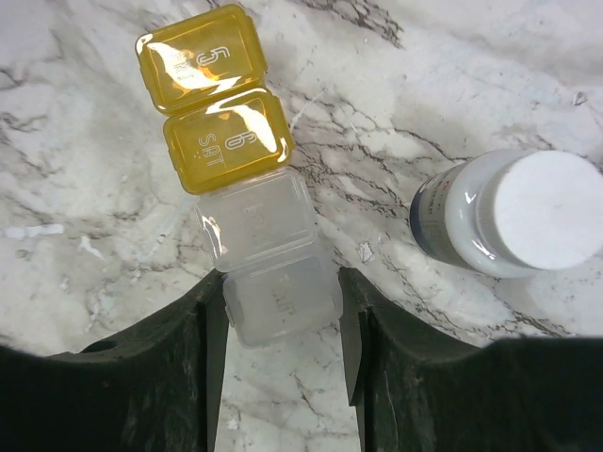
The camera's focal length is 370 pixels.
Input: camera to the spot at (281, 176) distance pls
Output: Roughly 12.7 cm.
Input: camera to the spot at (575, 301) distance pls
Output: Roughly 20.2 cm.
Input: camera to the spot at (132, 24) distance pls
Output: Roughly 20.9 cm.
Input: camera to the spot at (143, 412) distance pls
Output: Roughly 6.1 cm.
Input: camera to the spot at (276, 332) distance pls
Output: Roughly 12.9 cm.
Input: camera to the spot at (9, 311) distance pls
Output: Roughly 21.2 cm.
